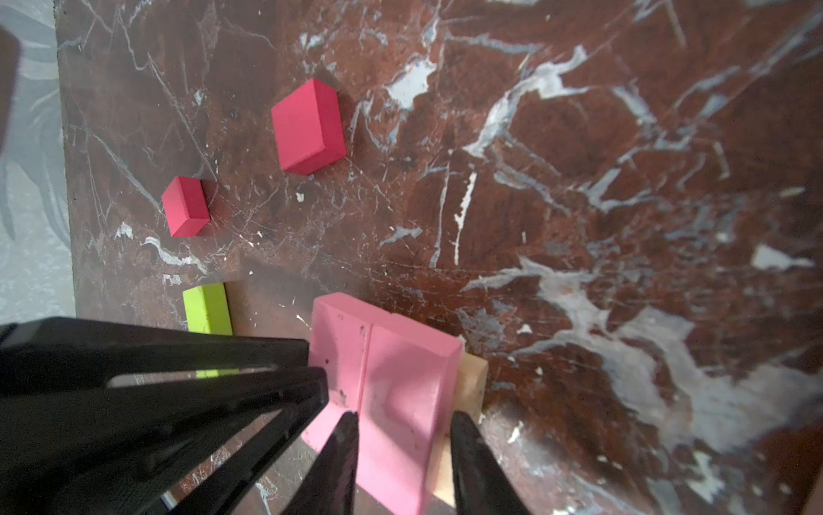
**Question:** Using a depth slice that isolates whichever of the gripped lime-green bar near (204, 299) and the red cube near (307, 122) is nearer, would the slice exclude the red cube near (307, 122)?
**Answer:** no

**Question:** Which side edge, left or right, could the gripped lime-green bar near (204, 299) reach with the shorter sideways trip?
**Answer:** left

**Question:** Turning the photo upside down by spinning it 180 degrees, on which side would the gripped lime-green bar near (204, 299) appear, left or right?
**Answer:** right

